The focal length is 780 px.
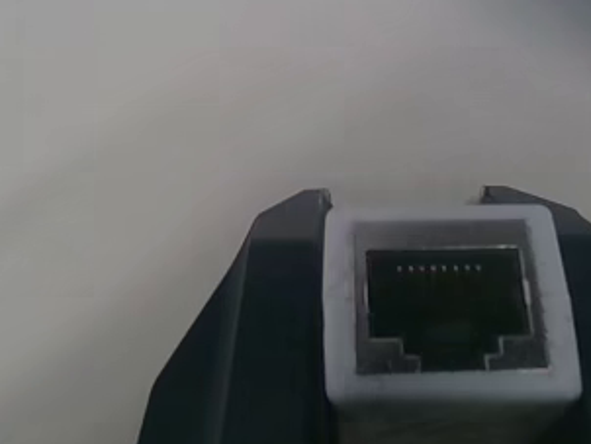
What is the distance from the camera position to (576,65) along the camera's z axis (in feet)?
0.431

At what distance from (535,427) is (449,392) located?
1.1 centimetres

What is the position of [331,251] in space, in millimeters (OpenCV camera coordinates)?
(3, 3, 71)

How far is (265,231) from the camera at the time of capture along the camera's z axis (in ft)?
0.250

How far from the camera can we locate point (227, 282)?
7.3 centimetres

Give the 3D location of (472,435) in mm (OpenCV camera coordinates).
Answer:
(16, 19, 71)

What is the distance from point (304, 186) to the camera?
118 millimetres

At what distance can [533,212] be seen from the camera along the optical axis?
70 mm

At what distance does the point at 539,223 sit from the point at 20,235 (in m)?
0.074

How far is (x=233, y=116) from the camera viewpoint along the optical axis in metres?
0.125

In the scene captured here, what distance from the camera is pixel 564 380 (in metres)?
0.063

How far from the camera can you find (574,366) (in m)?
0.063

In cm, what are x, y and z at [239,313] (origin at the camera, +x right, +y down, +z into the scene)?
(-0.5, 0.8, 6.7)

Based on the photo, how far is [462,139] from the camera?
12.3cm

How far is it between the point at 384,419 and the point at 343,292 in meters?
0.011

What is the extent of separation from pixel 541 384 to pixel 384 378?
0.041ft
